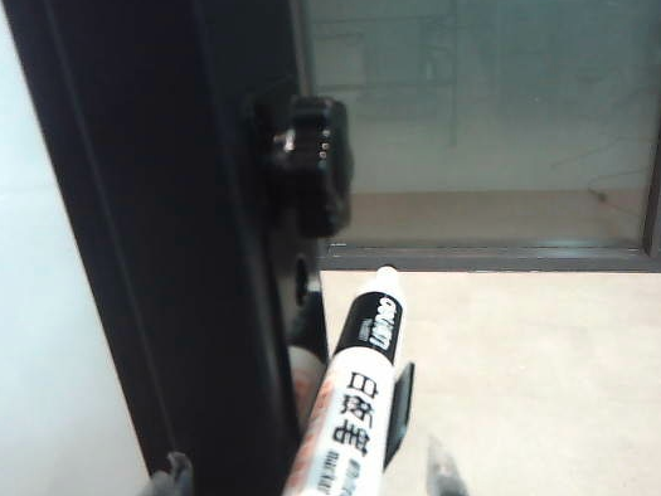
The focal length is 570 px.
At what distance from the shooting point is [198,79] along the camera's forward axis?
0.236 ft

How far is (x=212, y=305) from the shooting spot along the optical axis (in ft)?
0.286

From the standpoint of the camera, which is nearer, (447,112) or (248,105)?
(248,105)

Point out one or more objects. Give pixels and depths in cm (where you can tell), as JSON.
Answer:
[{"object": "whiteboard", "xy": [29, 332]}, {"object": "pen", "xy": [354, 437], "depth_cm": 9.8}, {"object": "black knob", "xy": [312, 161], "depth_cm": 8.5}]

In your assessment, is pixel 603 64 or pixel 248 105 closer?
pixel 248 105

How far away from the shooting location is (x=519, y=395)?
51.13 inches

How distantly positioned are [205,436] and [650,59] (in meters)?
1.773

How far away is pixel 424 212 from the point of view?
181.4cm

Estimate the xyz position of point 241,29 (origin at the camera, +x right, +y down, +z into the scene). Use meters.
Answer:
(-0.012, -0.030, 0.079)

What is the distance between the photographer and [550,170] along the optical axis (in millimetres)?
1702

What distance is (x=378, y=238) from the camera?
1.875 m

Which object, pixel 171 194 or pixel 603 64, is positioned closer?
pixel 171 194

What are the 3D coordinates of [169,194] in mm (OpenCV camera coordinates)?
(-22, -7, 80)

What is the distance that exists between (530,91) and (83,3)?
1706 millimetres

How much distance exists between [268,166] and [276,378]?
3.5 centimetres

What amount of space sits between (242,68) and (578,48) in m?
1.704

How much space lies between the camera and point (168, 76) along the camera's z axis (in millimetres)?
72

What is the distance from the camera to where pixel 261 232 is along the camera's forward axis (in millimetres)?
85
